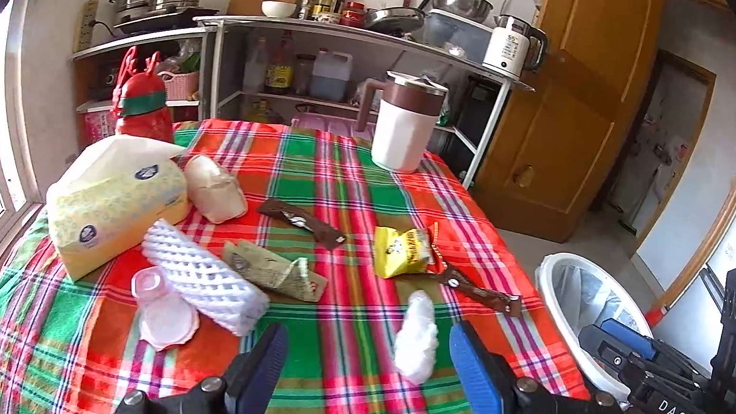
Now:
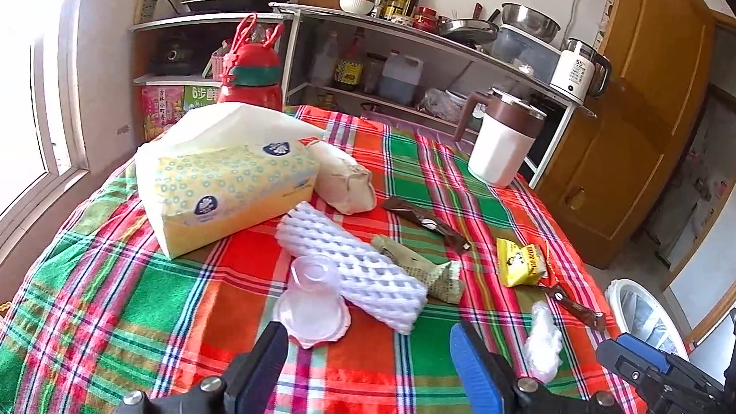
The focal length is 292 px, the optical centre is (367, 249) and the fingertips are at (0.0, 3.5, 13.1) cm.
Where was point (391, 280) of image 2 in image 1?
[220, 284]
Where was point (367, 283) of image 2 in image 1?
[201, 288]
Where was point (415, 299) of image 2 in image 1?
[241, 300]
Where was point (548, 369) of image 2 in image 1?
[417, 369]
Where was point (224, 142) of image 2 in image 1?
[108, 174]
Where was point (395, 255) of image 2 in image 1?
[247, 258]
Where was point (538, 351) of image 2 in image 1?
[404, 349]
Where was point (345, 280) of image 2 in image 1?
[184, 287]
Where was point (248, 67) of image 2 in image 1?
[134, 98]
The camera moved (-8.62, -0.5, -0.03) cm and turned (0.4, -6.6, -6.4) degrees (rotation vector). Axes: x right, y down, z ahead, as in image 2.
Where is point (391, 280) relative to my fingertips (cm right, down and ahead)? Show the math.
Same point in image 1: (220, 284)
Lens distortion: too large to triangulate
Depth ≈ 17.1 cm
Right of the camera = (x − centre x) × depth / focal length = (391 − 367) × 17.1 / 292 = 1.4 cm
Down from the camera = (y − centre y) × depth / focal length = (280 − 249) × 17.1 / 292 = 1.8 cm
Offset = (right, down, depth) − fingertips = (1.4, 1.8, 17.1) − (0.0, 3.5, 13.1) = (1.4, -1.7, 4.0) cm
Is that point where the fingertips would close? no
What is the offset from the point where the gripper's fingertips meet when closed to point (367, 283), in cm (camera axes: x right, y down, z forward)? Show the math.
Same point in image 1: (201, 288)
Lens distortion: too large to triangulate
Depth ≈ 17.0 cm
Right of the camera = (x − centre x) × depth / focal length = (367 − 367) × 17.0 / 292 = 0.0 cm
Down from the camera = (y − centre y) × depth / focal length = (283 − 249) × 17.0 / 292 = 2.0 cm
Offset = (right, down, depth) − fingertips = (0.0, 2.0, 17.0) − (0.0, 3.5, 13.1) = (0.0, -1.5, 3.9) cm
Is that point where the fingertips would close? no
